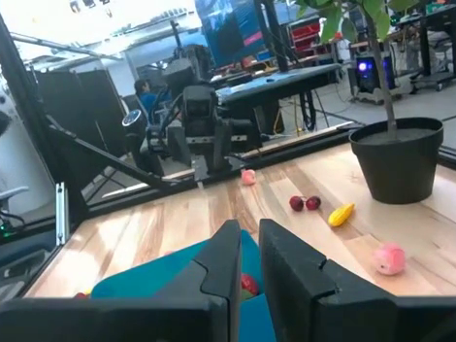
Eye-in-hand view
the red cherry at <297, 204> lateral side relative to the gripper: right
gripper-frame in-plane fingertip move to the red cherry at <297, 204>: 11.6 cm to the right; 16.8 cm down
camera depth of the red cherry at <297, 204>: 51.2 cm
